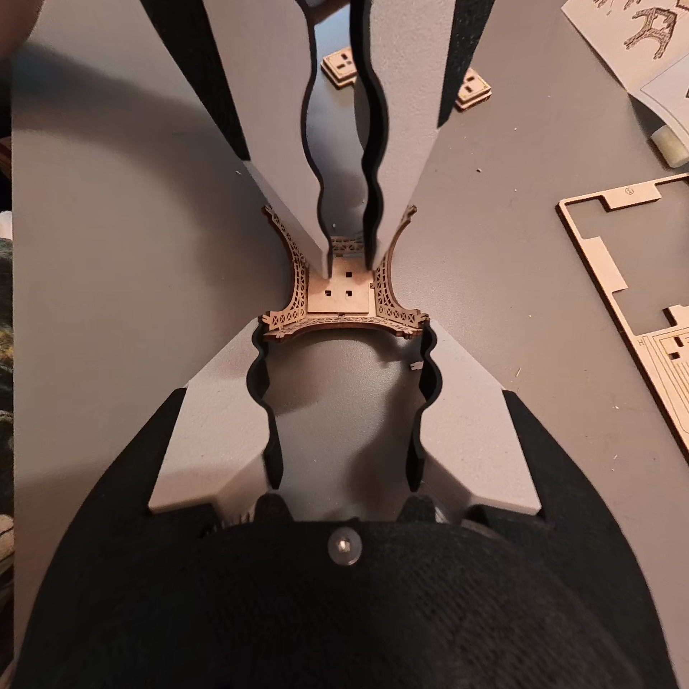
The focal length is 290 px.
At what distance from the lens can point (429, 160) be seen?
0.18 metres

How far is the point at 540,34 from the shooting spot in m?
0.21

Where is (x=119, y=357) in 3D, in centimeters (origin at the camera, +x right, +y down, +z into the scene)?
(-11.6, 0.7, 14.9)

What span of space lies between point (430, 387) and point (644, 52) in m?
0.28

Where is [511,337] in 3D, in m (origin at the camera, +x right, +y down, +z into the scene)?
(0.088, -0.004, 0.153)

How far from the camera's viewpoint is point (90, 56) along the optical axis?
20.4cm

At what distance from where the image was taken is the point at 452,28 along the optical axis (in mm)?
83

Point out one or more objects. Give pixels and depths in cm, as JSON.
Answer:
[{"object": "white tube", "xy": [671, 145], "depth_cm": 17.7}]

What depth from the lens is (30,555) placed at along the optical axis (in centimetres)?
12.5

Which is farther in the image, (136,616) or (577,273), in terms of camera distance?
(577,273)

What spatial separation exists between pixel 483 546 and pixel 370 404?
9.5 cm

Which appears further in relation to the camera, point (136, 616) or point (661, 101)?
point (661, 101)

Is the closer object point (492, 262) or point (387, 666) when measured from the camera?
point (387, 666)

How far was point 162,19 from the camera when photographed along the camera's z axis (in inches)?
2.76

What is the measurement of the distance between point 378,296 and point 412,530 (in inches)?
4.55

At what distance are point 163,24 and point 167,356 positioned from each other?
0.409 feet

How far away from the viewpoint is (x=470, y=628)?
4.1cm

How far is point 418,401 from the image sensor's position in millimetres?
144
